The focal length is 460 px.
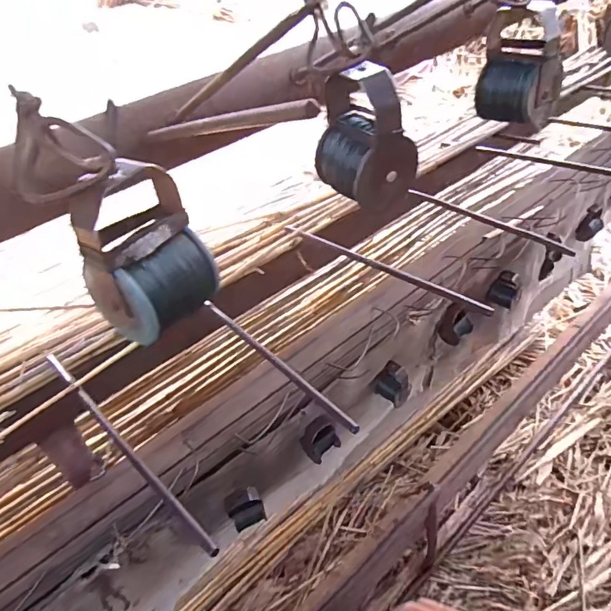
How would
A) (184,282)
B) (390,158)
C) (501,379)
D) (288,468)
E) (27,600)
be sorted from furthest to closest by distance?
(501,379) → (288,468) → (27,600) → (390,158) → (184,282)

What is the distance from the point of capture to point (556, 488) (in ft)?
3.745

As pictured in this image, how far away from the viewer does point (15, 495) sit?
0.645 metres

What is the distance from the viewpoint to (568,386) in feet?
4.641

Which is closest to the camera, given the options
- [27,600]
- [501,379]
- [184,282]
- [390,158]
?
[184,282]

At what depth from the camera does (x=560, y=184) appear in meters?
0.851

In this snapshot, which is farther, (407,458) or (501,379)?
(501,379)

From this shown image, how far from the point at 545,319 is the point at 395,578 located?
1.030 m

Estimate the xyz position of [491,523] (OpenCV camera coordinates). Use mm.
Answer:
(446, 522, 1110)

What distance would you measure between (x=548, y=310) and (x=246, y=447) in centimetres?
144.1

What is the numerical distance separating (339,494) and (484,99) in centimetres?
99.2

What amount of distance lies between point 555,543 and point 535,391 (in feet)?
1.115

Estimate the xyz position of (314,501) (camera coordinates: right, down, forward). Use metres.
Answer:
(0.022, 0.468, 1.108)

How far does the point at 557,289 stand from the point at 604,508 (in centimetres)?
52.2

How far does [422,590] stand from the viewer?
3.380 ft

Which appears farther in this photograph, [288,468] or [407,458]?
[407,458]

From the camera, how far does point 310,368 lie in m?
0.612

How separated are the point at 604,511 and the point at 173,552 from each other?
0.993 m

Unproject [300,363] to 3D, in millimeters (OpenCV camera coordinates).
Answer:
(-7, 76, 610)

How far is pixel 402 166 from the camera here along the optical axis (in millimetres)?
274

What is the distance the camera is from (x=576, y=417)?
4.256ft

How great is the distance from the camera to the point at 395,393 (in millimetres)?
744

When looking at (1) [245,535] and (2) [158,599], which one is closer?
(2) [158,599]
